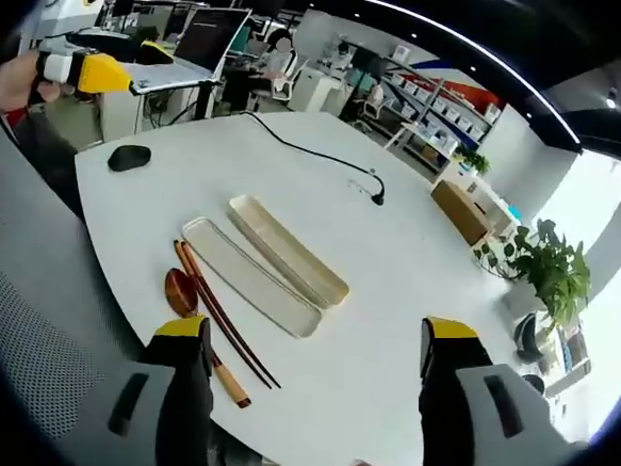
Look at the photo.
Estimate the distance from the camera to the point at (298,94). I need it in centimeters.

about 360.6 cm

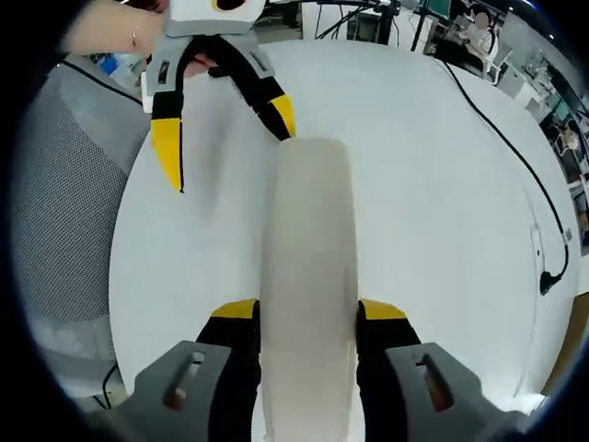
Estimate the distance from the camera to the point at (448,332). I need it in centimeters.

about 10.9 cm

